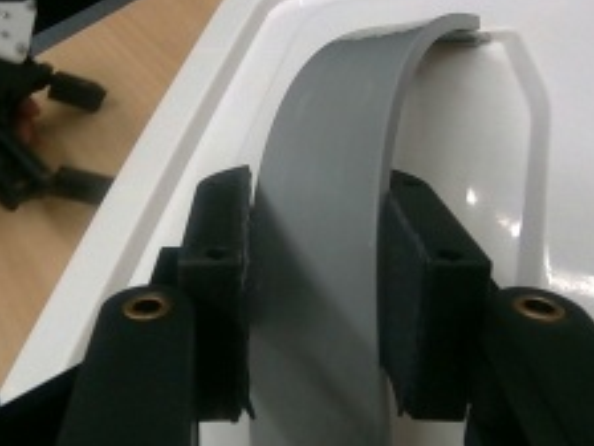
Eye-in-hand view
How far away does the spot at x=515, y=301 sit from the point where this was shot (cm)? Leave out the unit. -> 7.7
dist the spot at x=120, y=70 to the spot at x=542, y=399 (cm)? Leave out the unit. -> 46.2
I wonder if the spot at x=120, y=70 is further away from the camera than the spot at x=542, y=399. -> yes
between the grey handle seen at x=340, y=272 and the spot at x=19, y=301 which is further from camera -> spot at x=19, y=301
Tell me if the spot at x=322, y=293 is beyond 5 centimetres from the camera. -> yes
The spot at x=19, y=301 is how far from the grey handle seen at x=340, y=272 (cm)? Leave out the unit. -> 31.5
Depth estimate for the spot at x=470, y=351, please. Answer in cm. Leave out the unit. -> 8.0
